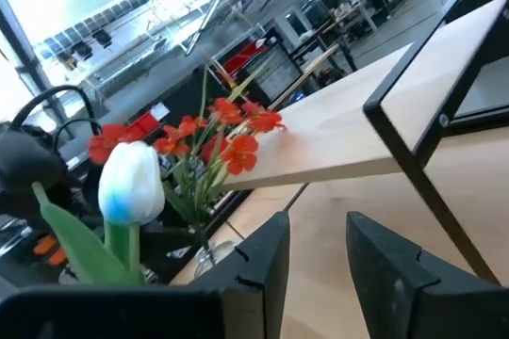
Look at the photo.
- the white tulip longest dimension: 0.04 m
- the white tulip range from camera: 0.16 m
